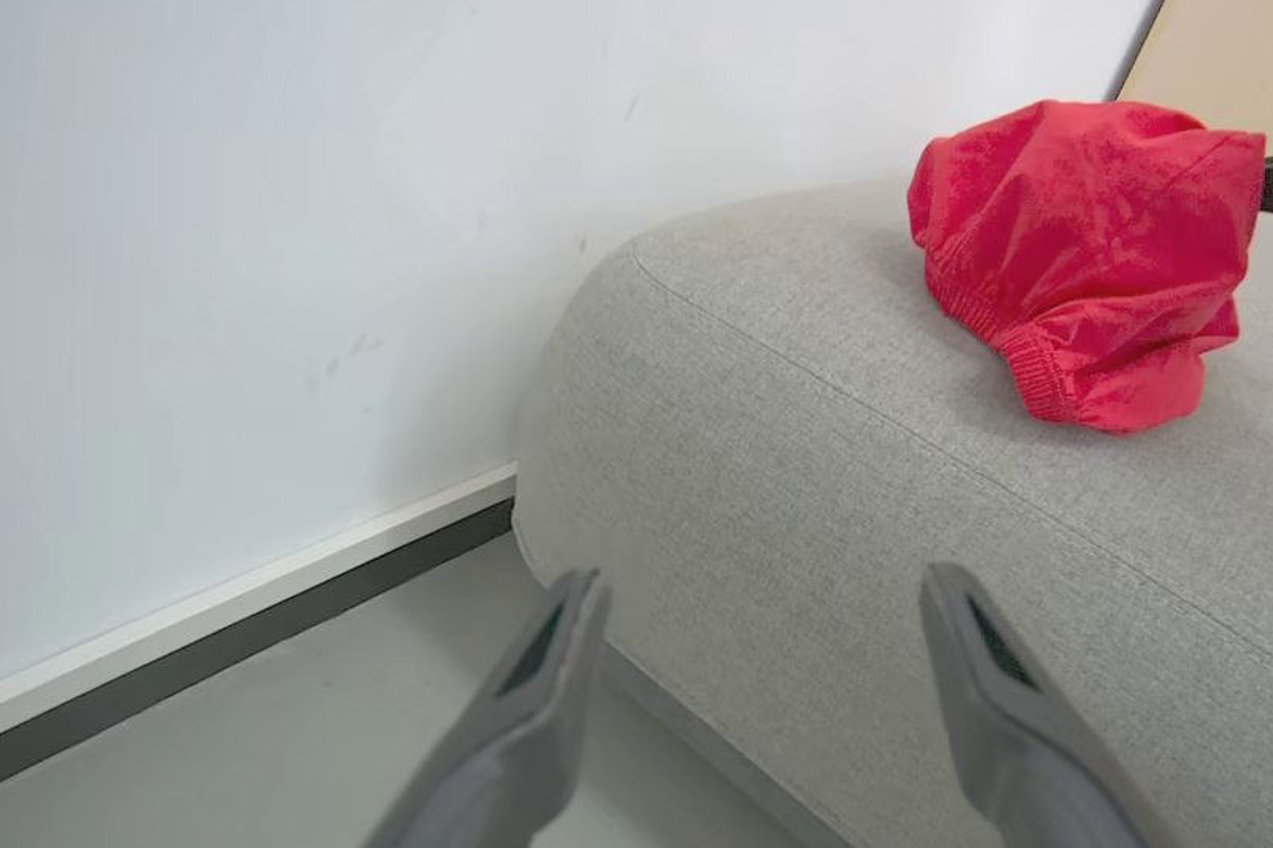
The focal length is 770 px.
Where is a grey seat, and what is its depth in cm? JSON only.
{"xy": [1156, 602], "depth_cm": 30.7}
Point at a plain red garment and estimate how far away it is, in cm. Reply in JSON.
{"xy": [1093, 260], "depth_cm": 32.7}
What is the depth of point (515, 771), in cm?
7.6
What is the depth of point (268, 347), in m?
0.42
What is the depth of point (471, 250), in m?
0.49
